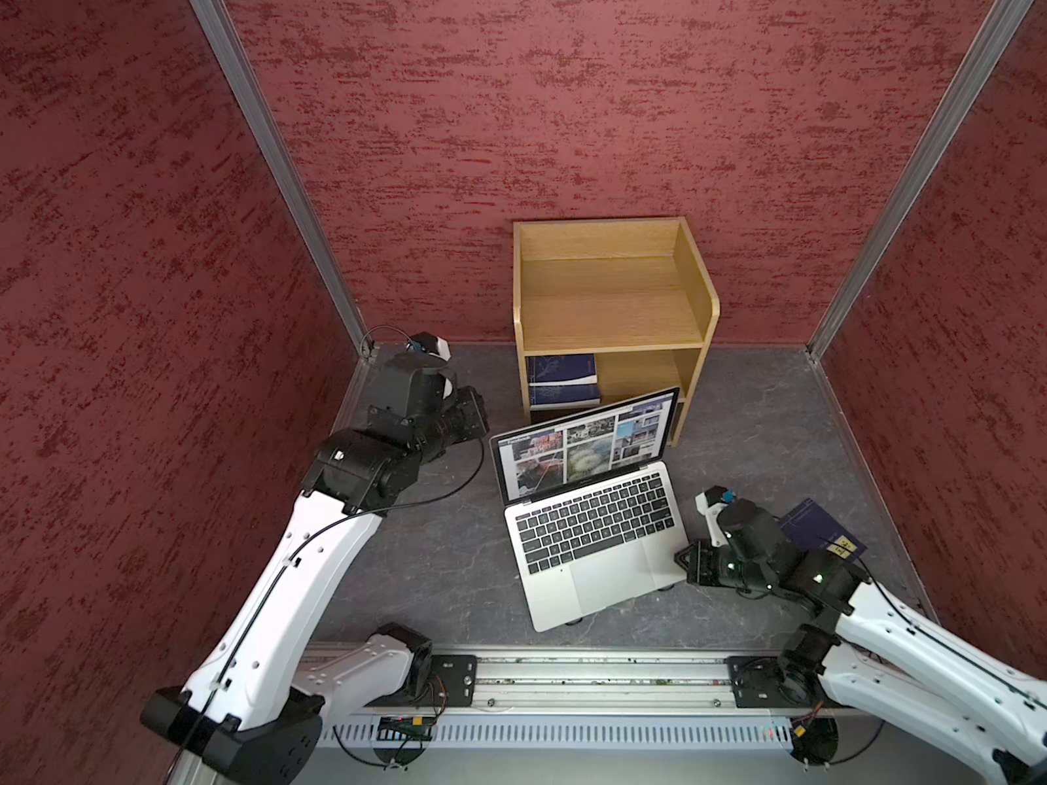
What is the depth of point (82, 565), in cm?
54.6
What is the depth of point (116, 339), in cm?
58.4
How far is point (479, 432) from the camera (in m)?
0.601
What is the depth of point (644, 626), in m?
0.811
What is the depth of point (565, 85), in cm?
79.6
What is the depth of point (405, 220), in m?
0.996
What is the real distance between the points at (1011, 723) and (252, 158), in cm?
126.2
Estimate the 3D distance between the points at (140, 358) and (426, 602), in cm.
55.9
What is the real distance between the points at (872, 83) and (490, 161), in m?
0.674
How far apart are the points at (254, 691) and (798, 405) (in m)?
1.107
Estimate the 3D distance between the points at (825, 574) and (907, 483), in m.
0.542
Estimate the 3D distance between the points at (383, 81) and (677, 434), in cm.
84.2
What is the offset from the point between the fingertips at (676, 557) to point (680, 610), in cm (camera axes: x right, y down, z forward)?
1.4, 10.4, 3.6
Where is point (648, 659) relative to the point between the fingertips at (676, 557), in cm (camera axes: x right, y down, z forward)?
-4.8, 16.9, -0.1
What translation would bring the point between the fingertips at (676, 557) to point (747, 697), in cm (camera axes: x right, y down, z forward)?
9.8, 19.9, -5.3
